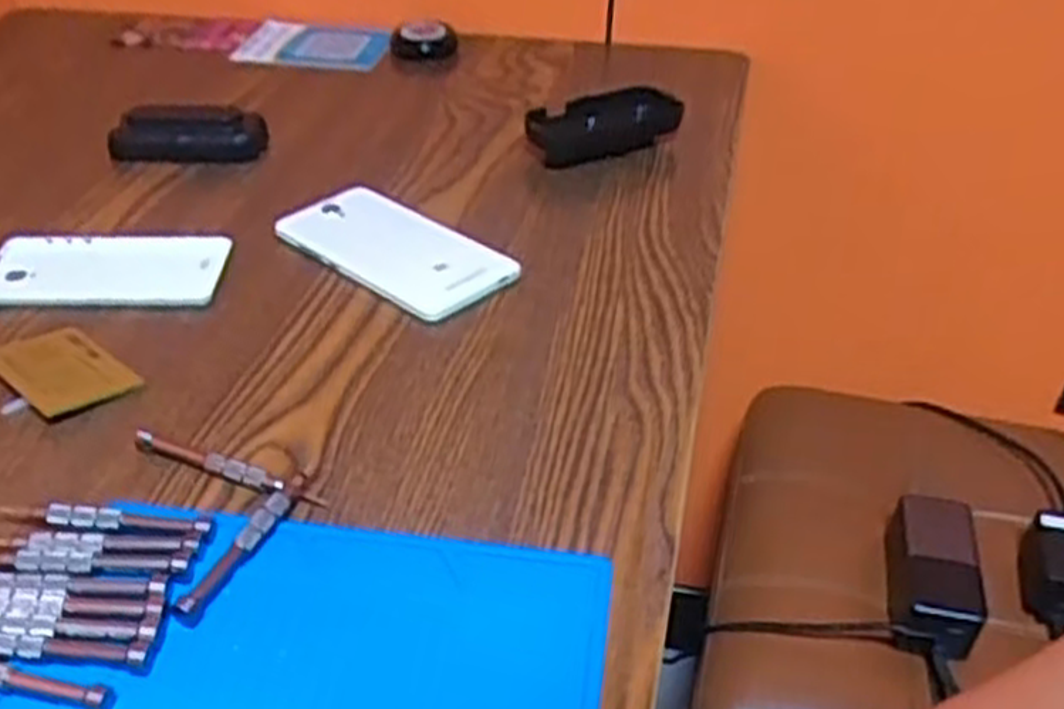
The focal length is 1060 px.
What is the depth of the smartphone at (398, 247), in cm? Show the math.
Edge pixels: (275, 225), (521, 270)
Actual span across the view ≈ 15.3 cm
Span in pixels = √((521 - 275)² + (270 - 225)²) = 250 px
Distance = focal length · actual span / span in pixels = 1060 · 15.3 / 250 = 64.9 cm
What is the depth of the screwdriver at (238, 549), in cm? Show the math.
Edge pixels: (302, 478), (177, 617)
Actual span across the view ≈ 8.1 cm
Span in pixels = √((302 - 177)² + (617 - 478)²) = 187 px
Distance = focal length · actual span / span in pixels = 1060 · 8.1 / 187 = 45.9 cm
